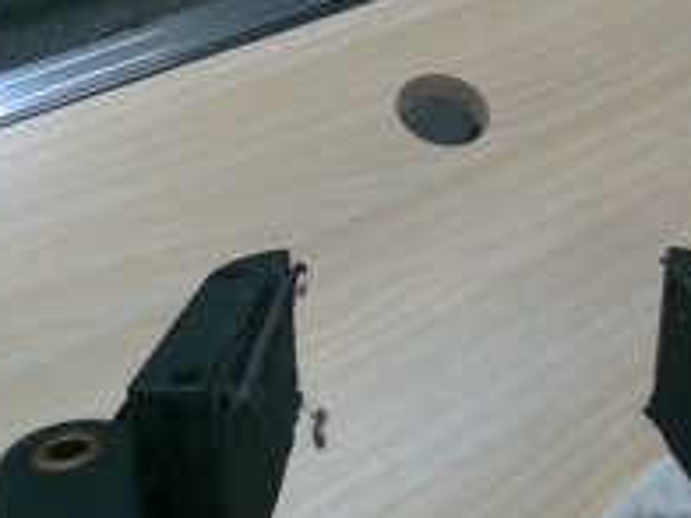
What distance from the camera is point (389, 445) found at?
302 mm

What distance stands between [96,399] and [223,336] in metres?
0.241

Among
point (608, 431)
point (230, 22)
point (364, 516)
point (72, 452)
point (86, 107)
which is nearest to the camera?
point (72, 452)

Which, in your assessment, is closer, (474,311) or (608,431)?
(608,431)

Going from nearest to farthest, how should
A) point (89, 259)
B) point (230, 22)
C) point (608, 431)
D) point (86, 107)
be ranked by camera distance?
point (608, 431), point (89, 259), point (86, 107), point (230, 22)

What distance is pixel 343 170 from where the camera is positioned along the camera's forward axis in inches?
14.55

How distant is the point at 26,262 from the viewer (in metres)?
0.331

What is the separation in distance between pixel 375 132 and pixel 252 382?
0.314 meters

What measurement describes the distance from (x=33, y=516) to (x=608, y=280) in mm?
324

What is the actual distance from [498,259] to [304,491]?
137 millimetres

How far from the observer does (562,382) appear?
0.322 metres

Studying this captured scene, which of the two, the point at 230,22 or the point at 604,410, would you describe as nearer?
the point at 604,410

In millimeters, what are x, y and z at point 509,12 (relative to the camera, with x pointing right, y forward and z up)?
(97, 440, 145)

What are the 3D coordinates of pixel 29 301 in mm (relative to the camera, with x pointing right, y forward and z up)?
(-126, 322, -17)

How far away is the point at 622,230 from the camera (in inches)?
14.38

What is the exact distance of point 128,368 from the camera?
0.311 m

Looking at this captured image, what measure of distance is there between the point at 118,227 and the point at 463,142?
17.3 centimetres

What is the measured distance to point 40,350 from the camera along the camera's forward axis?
31.2cm

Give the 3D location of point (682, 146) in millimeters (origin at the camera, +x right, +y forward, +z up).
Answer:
(182, 397, 61)

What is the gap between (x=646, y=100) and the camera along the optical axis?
1.354ft

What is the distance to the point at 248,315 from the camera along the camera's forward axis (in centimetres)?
8.6

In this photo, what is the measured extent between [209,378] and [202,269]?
0.875ft

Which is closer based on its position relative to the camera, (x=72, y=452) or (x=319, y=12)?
(x=72, y=452)
